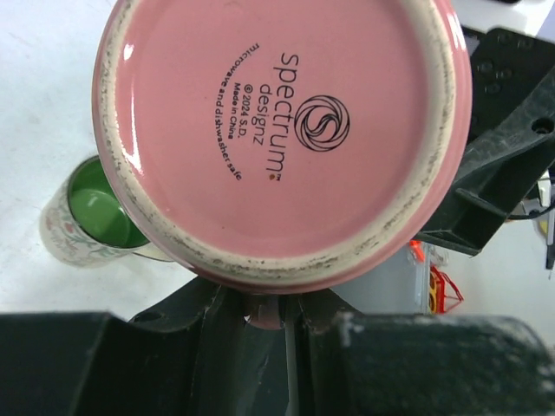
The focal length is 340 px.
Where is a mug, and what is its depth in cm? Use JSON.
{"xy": [282, 139], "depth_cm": 8.6}
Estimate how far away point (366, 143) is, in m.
0.084
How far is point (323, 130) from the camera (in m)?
0.085
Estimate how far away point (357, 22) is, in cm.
8.3
